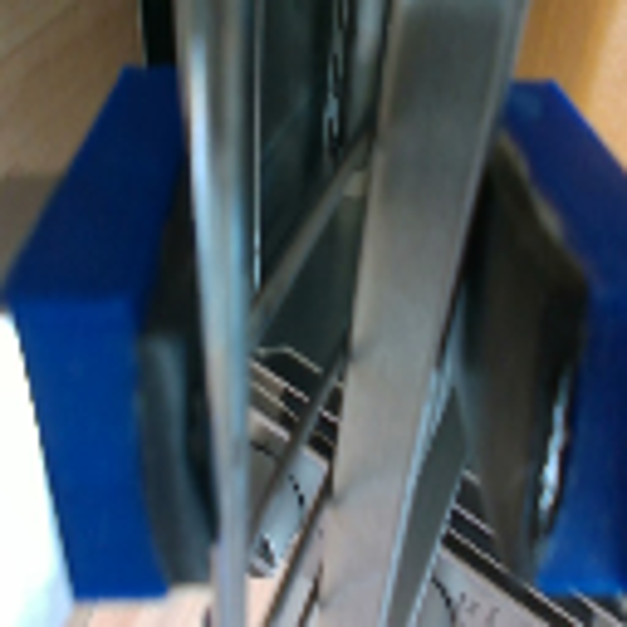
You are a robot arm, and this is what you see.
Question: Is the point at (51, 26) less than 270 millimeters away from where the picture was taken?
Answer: yes

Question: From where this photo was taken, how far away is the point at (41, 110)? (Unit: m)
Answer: The camera is 0.165 meters from the point at (41, 110).

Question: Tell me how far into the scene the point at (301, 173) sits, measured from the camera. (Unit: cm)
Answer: That's 28.9 centimeters.

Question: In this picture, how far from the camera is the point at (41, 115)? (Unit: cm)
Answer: It's 16.5 centimeters away.

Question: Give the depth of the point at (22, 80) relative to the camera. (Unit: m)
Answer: I'd estimate 0.156 meters.

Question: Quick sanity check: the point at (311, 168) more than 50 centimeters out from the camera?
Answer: no

